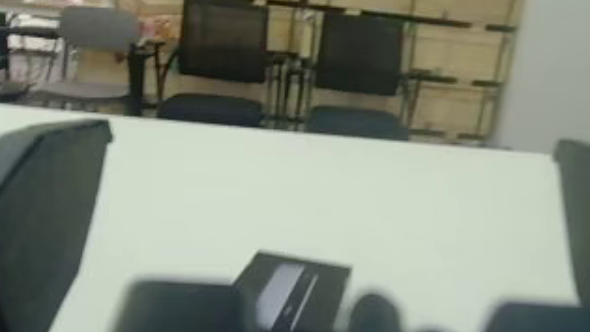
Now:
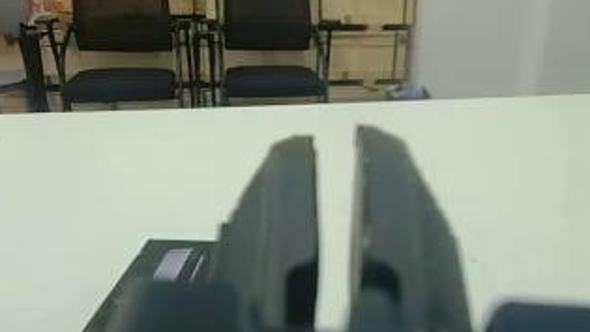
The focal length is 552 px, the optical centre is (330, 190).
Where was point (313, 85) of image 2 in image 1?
[395, 131]
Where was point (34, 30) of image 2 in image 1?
[143, 51]
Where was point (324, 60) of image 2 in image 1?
[409, 108]
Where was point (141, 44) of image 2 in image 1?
[236, 73]
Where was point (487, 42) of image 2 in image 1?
[582, 108]
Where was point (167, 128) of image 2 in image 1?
[268, 148]
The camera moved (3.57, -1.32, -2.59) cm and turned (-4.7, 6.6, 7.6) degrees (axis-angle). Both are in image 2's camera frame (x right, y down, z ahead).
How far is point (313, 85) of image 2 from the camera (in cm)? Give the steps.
Same point in image 1: (395, 131)
Lens distortion: small
Corrected for the turn = (395, 131) rotated by (4.7, -6.6, -7.6) degrees = (320, 81)
Parallax in x = 320 - 313 = 7 px, too small to triangulate
Estimated depth: about 241.6 cm
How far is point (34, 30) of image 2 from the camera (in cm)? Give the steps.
Same point in image 1: (143, 51)
Lens distortion: small
Corrected for the turn = (143, 51) rotated by (4.7, -6.6, -7.6) degrees = (42, 26)
Parallax in x = 42 - 34 = 8 px, too small to triangulate
Estimated depth: about 203.1 cm
